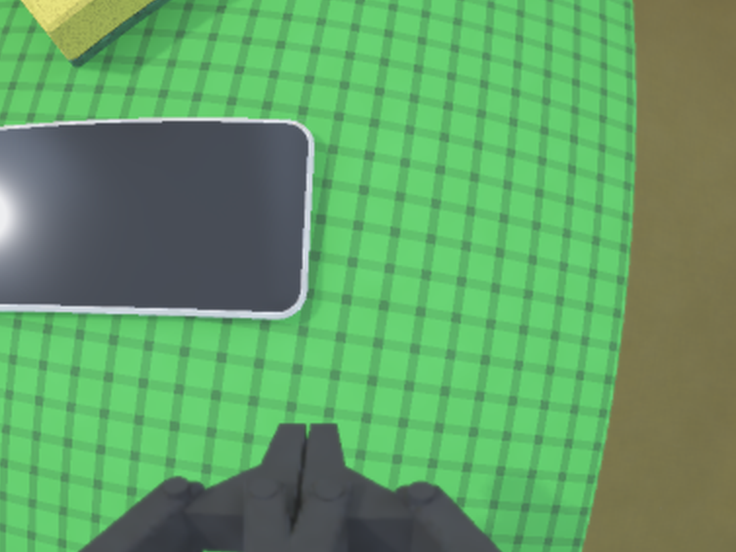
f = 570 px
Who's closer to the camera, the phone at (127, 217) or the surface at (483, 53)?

The phone at (127, 217)

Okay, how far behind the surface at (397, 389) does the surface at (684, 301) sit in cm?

89.9 centimetres

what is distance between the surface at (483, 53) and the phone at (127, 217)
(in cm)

14.7 centimetres

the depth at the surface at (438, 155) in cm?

20.7 centimetres

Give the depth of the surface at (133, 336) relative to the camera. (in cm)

18.5 centimetres

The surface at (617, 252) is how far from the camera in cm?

21.2 centimetres

